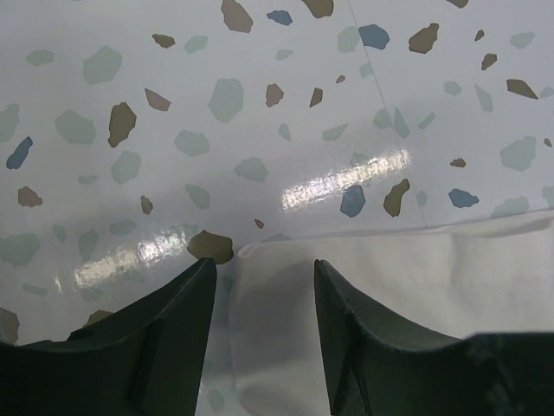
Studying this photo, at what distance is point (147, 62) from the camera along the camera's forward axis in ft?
0.511

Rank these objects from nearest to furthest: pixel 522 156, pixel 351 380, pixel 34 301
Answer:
1. pixel 351 380
2. pixel 34 301
3. pixel 522 156

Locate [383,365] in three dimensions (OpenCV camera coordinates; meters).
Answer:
(0.016, 0.025, 0.053)

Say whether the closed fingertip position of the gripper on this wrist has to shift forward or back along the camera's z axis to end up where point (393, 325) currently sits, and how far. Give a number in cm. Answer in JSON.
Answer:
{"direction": "back", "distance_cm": 6.9}

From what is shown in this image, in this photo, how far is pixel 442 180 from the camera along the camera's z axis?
16.8 centimetres

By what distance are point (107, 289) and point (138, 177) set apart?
0.053m

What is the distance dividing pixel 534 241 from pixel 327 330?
13.4cm

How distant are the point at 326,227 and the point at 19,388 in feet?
0.439

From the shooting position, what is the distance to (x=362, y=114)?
16.5cm

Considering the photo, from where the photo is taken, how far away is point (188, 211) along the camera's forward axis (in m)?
0.157

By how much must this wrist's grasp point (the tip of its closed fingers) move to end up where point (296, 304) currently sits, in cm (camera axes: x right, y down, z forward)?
(1.5, 2.0, 1.3)

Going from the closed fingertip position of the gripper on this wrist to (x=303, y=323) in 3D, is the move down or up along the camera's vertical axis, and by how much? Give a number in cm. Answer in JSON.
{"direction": "down", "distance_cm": 3.0}

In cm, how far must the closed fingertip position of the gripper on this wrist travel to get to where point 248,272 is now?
1.4

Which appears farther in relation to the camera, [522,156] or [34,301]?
[522,156]

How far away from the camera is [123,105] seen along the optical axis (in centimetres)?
15.5

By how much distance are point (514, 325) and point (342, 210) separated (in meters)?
0.107

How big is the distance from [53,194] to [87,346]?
118 mm

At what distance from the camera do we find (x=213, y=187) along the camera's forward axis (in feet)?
0.519

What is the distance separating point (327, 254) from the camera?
0.533ft

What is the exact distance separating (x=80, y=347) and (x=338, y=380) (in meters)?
0.064

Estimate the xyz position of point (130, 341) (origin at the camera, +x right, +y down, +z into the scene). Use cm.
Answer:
(-3.0, 2.6, 6.6)

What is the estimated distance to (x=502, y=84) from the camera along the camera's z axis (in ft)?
0.562

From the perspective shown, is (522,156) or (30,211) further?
(522,156)

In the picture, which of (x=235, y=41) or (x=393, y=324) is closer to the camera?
(x=393, y=324)

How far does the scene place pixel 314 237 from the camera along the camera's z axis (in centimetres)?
16.2

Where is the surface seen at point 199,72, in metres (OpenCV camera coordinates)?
(-0.039, -0.065, 0.158)

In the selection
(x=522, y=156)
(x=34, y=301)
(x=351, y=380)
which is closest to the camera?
(x=351, y=380)
